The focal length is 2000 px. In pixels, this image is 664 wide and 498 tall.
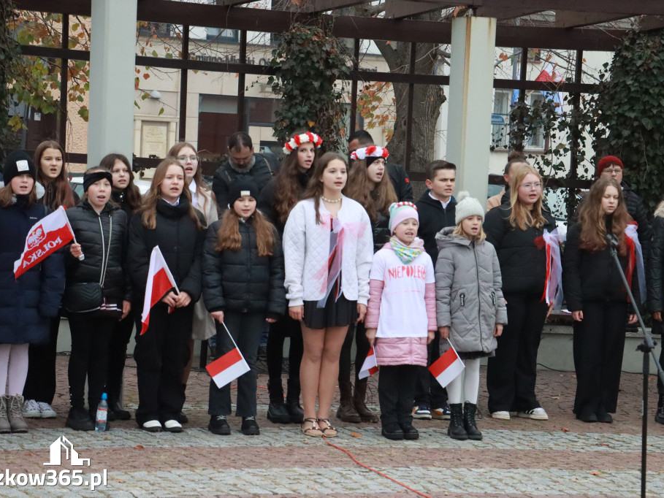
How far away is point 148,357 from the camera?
46.0 feet

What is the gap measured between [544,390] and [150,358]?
20.4 feet

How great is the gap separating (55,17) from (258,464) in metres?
10.2

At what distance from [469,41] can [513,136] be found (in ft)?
14.1

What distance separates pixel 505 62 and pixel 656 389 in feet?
21.8

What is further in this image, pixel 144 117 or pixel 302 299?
pixel 144 117

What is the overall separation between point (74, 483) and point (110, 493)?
1.40ft

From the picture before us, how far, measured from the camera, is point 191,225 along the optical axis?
46.9 feet

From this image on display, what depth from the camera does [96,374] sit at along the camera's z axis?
46.2ft

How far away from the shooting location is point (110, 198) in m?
14.6

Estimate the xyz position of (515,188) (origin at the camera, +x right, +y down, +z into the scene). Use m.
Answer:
(1.49, -0.49, 16.28)

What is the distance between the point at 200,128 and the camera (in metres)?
22.5

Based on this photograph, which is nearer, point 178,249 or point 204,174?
point 178,249

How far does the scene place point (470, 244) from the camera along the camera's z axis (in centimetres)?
1497

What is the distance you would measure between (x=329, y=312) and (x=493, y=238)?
2.34 metres

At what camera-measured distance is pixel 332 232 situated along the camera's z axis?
14301 millimetres

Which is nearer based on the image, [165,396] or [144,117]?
[165,396]

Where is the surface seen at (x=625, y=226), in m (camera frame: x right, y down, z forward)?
(2.44, -0.19, 16.60)

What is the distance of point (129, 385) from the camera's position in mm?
17751

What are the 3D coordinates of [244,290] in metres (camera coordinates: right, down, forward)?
(-0.62, 0.30, 14.04)

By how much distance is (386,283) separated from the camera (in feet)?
47.2
